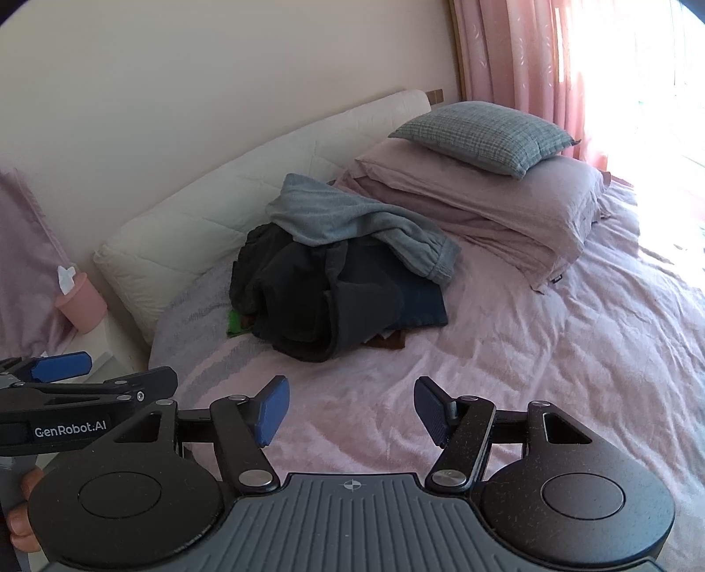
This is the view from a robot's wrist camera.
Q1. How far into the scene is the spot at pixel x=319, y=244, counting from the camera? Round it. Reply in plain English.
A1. The depth is 24 inches.

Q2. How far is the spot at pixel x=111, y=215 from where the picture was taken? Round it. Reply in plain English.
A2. I'd estimate 32 inches.

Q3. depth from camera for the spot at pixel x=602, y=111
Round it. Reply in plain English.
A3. The camera is 40 inches from the spot at pixel x=602, y=111.

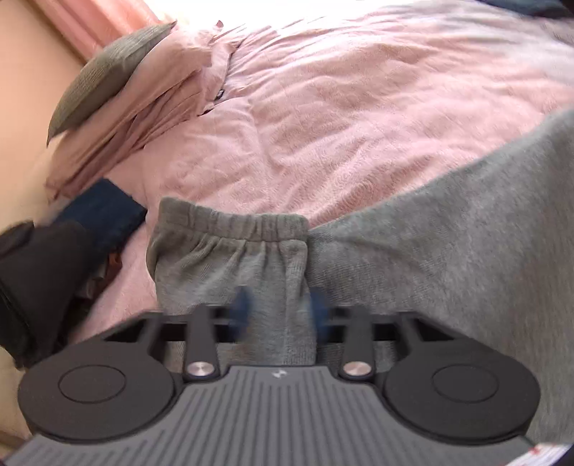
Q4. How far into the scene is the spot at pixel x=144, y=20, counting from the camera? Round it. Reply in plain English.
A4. The depth is 41 inches.

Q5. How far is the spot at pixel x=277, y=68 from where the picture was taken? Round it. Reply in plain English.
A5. I'd estimate 18 inches.

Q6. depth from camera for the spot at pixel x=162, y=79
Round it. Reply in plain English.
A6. The camera is 19 inches from the spot at pixel x=162, y=79.

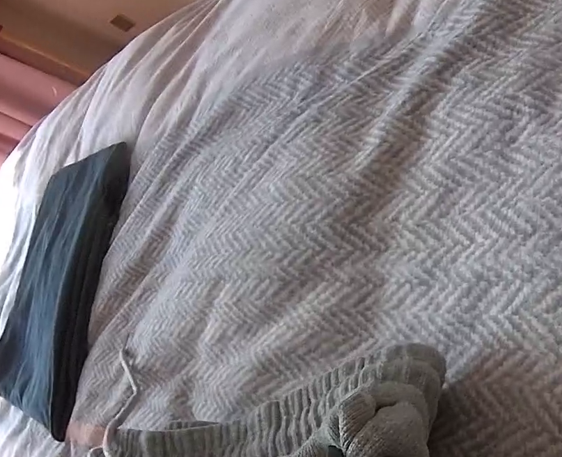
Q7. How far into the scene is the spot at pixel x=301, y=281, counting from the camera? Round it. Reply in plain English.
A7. The depth is 10 inches.

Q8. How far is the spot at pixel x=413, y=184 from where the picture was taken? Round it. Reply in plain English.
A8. I'd estimate 9 inches.

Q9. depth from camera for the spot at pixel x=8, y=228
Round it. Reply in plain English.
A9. The camera is 31 inches from the spot at pixel x=8, y=228.

